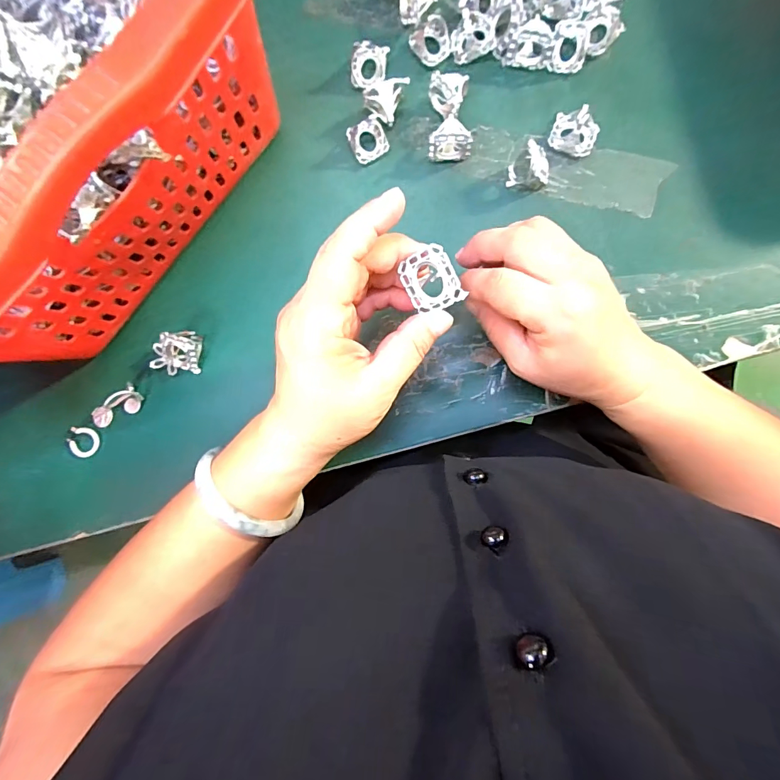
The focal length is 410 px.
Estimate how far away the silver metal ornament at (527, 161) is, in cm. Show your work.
Endpoints: (531, 138), (531, 190)
Physical size ~ 3.7 cm
Apparent size = 190 - 138 = 52 px
Distance = focal length * physical size / apparent size = 410 * 3.7 / 52 = 29.2 cm
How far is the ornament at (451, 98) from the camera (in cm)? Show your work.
Endpoints: (446, 73), (446, 118)
Physical size ~ 3.3 cm
Apparent size = 118 - 73 = 45 px
Distance = focal length * physical size / apparent size = 410 * 3.3 / 45 = 30.1 cm
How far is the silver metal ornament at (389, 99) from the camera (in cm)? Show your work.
Endpoints: (407, 77), (388, 127)
Physical size ~ 3.9 cm
Apparent size = sqrt((407 - 388)**2 + (127 - 77)**2) = 53 px
Distance = focal length * physical size / apparent size = 410 * 3.9 / 53 = 30.2 cm
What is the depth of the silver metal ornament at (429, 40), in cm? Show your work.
Endpoints: (412, 52), (446, 23)
Physical size ~ 3.3 cm
Apparent size = sqrt((446 - 412)**2 + (52 - 23)**2) = 45 px
Distance = focal length * physical size / apparent size = 410 * 3.3 / 45 = 30.1 cm
